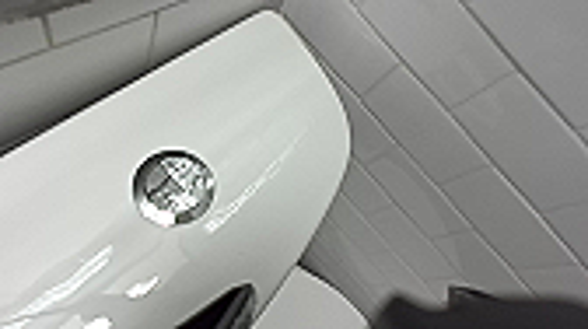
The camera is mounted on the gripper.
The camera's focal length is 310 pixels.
Q1. I'd like to know the width of the flush button. Answer in a sentence.
A1. The flush button has a width of 2.2 in.

Q2. Distance from the toilet located at (166, 197) to the flush button located at (173, 180)? Answer in a sentence.
A2. The real-world distance between the flush button located at (173, 180) and the toilet located at (166, 197) is approximately 0.6 in.

Q3. Checking: how far is the flush button from my camera right now? Answer in a sentence.
A3. The flush button lies at roughly 9.4 in from the camera.

